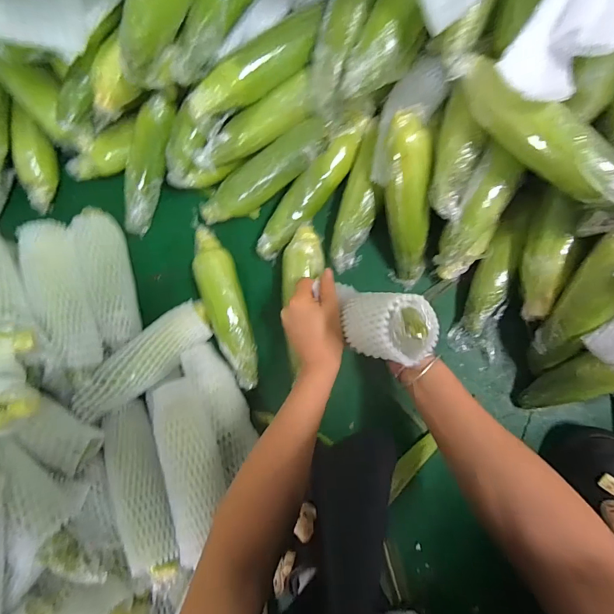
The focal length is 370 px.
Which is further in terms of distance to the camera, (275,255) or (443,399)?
(275,255)

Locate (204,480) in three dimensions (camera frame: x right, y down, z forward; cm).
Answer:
(-12.2, 20.6, 44.0)

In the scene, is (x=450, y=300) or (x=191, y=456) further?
(x=450, y=300)

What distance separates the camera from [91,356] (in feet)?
1.606

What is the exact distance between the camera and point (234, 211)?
1.770ft

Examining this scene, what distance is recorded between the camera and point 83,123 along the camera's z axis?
0.515 meters

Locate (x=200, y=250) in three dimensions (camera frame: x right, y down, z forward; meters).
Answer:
(-0.155, -0.083, 0.526)

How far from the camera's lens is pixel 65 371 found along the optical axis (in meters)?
0.463

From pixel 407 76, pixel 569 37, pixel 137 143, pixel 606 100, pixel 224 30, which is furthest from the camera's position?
pixel 137 143

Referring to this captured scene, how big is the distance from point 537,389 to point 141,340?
1.719 ft

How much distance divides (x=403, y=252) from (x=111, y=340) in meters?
0.427

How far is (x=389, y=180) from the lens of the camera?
1.513 ft

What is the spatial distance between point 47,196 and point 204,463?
1.640 ft

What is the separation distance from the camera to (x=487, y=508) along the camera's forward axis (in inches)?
12.55

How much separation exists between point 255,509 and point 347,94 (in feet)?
1.436

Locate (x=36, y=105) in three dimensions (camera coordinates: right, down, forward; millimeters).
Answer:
(-386, -288, 506)

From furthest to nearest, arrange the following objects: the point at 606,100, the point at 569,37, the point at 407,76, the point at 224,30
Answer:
the point at 407,76 > the point at 224,30 > the point at 606,100 > the point at 569,37

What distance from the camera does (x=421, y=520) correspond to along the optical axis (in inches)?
20.33

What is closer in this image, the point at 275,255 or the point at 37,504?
the point at 37,504

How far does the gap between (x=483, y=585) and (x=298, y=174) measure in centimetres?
60.2

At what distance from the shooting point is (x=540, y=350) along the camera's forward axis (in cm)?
45.8

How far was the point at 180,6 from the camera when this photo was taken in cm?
38.9

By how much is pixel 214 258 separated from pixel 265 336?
148 mm
